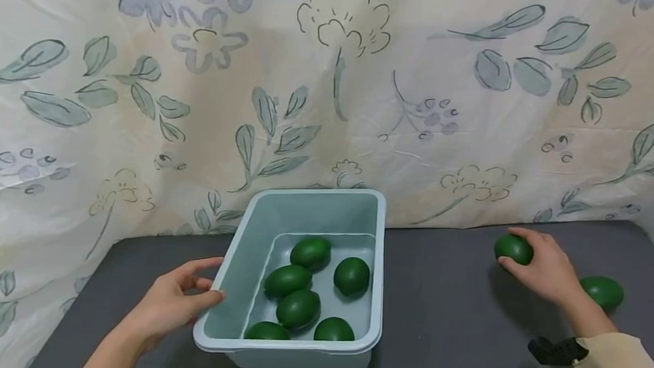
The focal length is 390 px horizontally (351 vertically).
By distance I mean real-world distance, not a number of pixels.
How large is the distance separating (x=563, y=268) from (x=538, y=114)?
23.6 centimetres

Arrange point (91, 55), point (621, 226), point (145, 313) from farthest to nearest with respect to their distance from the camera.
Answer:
1. point (621, 226)
2. point (91, 55)
3. point (145, 313)

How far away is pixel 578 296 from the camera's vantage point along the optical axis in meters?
0.435

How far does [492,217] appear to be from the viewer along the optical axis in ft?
2.266

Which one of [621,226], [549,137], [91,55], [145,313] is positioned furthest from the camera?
[621,226]

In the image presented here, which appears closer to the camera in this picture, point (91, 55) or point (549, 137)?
point (91, 55)

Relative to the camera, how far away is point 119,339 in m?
0.401

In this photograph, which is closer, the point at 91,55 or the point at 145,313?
the point at 145,313

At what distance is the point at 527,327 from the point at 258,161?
0.489 metres

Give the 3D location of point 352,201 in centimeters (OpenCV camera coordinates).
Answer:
(4.1, 3.1, 62.8)

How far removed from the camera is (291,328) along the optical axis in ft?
1.883

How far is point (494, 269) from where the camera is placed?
632 mm

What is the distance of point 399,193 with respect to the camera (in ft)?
2.166

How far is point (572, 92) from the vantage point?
514 millimetres

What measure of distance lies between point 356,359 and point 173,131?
431 mm

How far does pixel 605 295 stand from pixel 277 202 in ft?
1.724

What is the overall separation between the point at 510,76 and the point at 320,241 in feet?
1.327

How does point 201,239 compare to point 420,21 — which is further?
point 201,239

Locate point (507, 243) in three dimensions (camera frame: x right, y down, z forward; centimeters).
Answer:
(27.1, 10.0, 56.3)

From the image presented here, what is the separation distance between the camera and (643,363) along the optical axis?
35.5 centimetres

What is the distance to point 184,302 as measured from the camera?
1.492 ft

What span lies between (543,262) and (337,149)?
33.6 centimetres

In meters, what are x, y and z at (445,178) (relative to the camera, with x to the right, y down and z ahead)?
(0.197, -0.010, 0.633)
